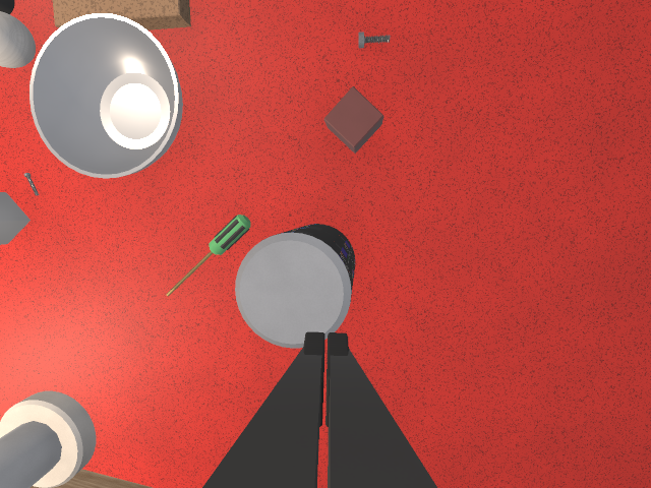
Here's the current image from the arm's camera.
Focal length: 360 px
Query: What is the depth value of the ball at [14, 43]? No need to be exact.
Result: 0.30 m
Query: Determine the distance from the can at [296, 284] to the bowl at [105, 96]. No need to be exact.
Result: 0.26 m
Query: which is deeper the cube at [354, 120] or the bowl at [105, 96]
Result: The bowl
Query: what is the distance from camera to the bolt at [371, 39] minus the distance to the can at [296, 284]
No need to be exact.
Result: 0.09 m
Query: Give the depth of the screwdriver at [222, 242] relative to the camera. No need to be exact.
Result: 0.31 m
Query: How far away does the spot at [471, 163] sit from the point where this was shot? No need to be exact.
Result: 0.30 m
